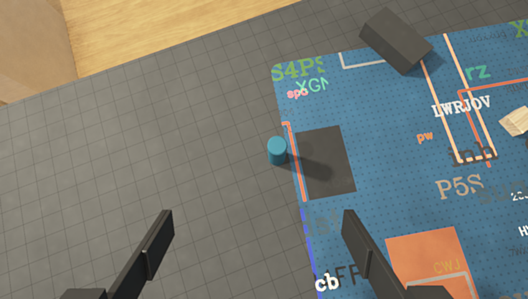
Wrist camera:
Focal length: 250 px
- need to line the fingers up with the cylinder at (277, 150), which way, left or right?
- right
- Is the block at (516, 121) right of the gripper or left of it?
- right
- how much to move the arm left or right and up or down so it lines up with the block at (395, 40)
Answer in inches. Round it.
- right: 7 inches, then up: 5 inches
- Tool tip moves 5 inches along its heading. Still short of the spot at pixel (436, 12) afterwards? Yes or no?
- yes
- wrist cam: the block at (516, 121) above or below the jaws' center line, how far
Answer in inches. Round it.
- up: 1 inch
- Please estimate how far the block at (516, 121) lies ahead of the gripper tips along its pointing axis. Answer in inches. Round it.
- 7 inches
- My hand camera: how far up or down to the spot at pixel (436, 12) from my aim? Answer in inches. Round it.
- up: 7 inches
